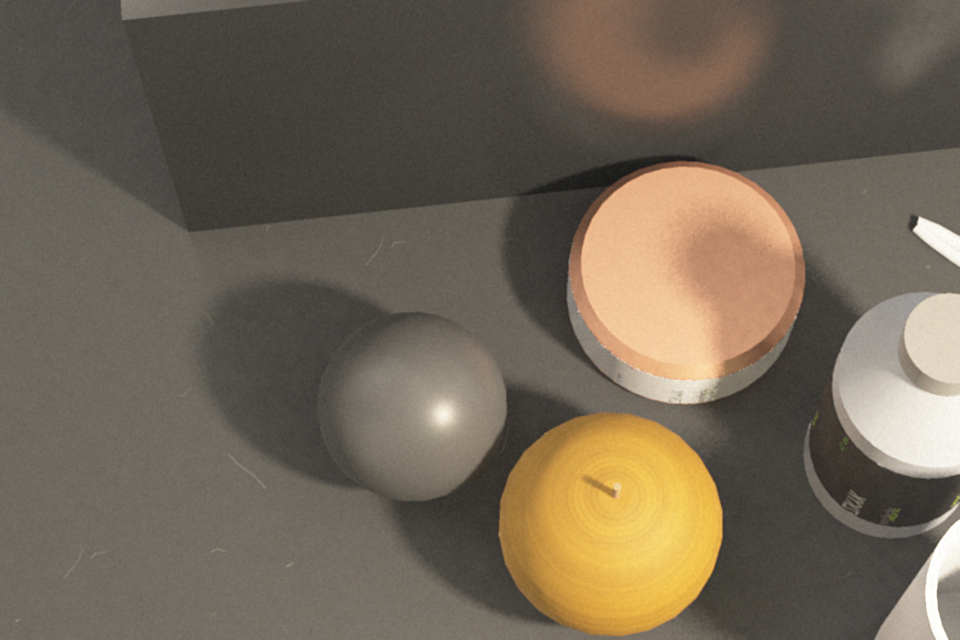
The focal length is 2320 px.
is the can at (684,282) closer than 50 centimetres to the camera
Nope
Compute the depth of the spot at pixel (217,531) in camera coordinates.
Depth: 83.6 centimetres.
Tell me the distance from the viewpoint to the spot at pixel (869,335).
It's roughly 75.8 centimetres from the lens.
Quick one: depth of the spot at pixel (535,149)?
The camera is 84.4 centimetres from the spot at pixel (535,149).
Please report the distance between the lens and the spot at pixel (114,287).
That's 86.9 centimetres.
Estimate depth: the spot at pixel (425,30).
About 74.7 centimetres.
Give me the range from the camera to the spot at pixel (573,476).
Somewhere near 77.1 centimetres.
